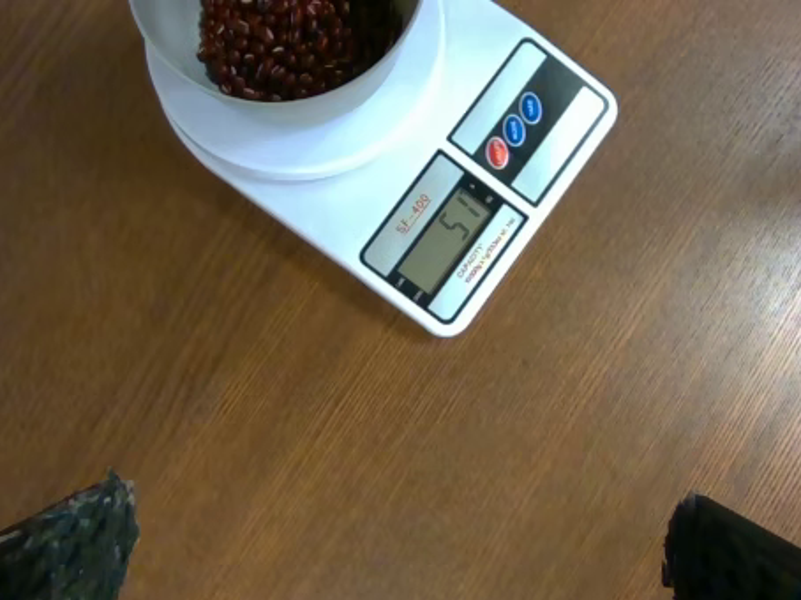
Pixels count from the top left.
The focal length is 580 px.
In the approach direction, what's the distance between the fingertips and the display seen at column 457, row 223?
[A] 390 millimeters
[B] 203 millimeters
B

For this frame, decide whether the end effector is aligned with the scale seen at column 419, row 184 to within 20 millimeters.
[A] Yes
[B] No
A

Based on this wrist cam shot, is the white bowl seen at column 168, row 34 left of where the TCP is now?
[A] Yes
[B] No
A

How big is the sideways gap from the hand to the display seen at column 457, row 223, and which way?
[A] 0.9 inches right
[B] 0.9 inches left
A

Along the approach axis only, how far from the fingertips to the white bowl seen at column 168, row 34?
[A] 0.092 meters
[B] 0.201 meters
B

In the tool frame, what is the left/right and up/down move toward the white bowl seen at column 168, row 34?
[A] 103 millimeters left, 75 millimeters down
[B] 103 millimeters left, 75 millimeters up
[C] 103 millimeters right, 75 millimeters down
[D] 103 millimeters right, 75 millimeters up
B

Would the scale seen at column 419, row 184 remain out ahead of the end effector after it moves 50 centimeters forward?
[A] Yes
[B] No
B

